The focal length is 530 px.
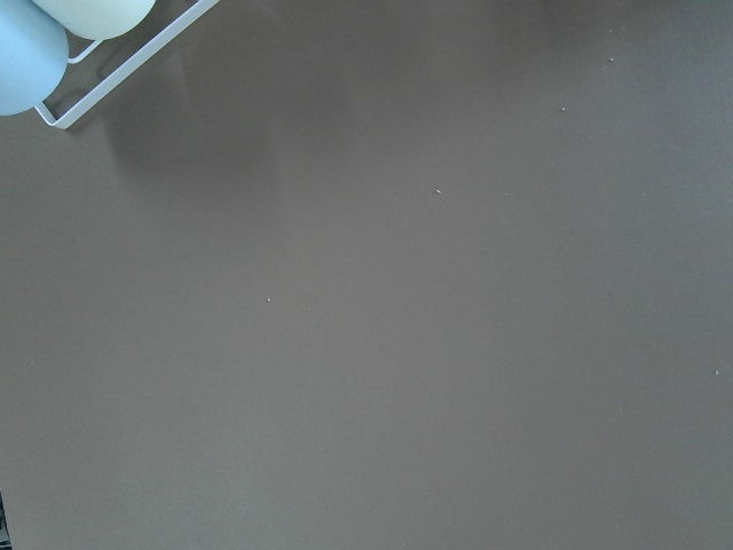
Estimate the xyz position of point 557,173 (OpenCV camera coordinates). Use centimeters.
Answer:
(13.4, -7.4, 37.5)

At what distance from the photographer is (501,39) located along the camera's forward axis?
37.0 cm

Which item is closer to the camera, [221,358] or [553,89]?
[553,89]

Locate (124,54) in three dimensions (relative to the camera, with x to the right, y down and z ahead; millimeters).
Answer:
(-177, -163, 388)

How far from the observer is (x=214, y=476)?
409mm

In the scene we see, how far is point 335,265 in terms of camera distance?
39.0cm

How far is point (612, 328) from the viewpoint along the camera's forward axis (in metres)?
0.381

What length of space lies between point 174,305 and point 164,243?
47mm

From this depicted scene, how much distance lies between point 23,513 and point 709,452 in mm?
527

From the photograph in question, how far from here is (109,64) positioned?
0.389 metres

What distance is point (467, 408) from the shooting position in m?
0.392

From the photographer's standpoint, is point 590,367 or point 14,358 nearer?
point 590,367

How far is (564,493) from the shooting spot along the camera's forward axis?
0.392 meters

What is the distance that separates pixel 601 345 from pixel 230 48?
34.1cm

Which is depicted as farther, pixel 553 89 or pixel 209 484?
pixel 209 484

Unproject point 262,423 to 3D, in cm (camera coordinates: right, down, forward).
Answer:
(-7.9, 11.0, 40.3)

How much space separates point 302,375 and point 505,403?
151 millimetres

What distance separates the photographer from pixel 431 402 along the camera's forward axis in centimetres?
39.3

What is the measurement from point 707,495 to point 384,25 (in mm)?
411

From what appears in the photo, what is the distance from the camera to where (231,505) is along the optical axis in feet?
1.346

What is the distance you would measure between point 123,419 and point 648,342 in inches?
15.57
